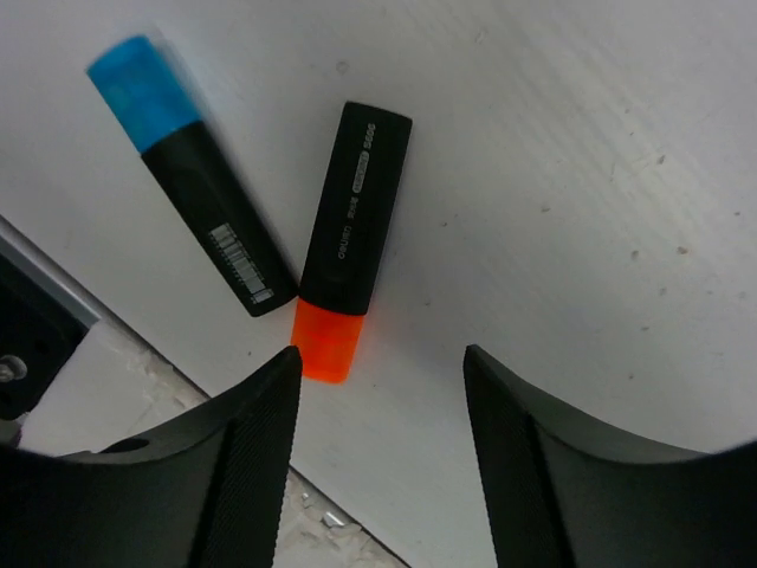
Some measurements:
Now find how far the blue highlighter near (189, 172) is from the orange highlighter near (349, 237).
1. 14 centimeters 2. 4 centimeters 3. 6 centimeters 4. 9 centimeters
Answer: 3
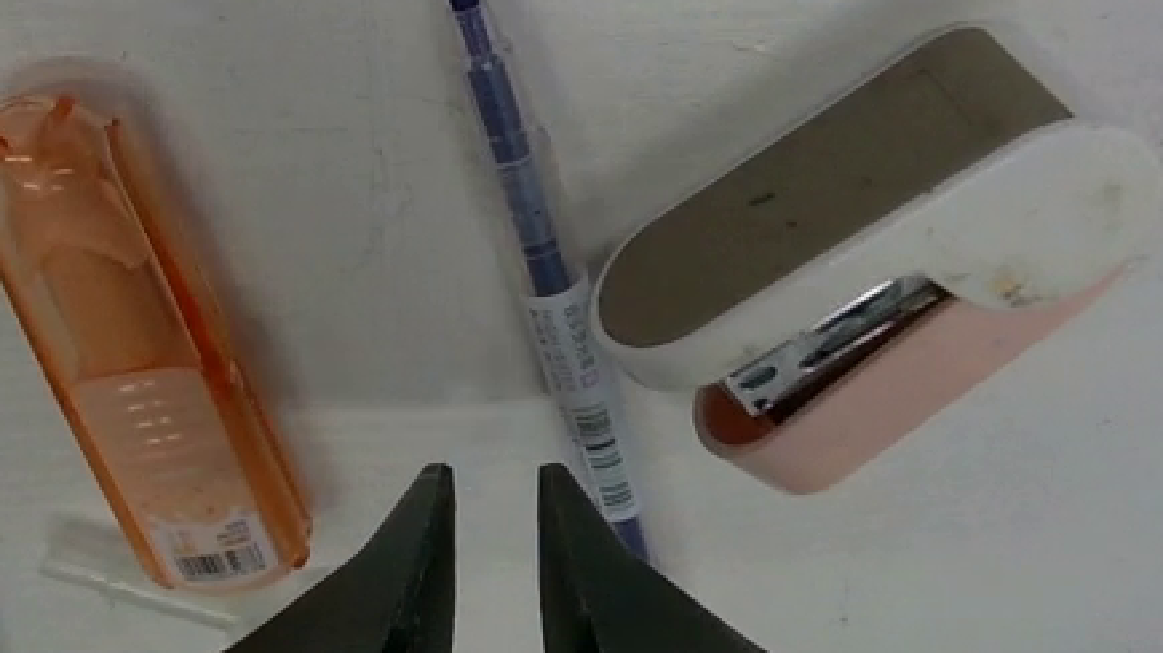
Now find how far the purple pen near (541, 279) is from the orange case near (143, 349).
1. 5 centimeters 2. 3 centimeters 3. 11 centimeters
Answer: 1
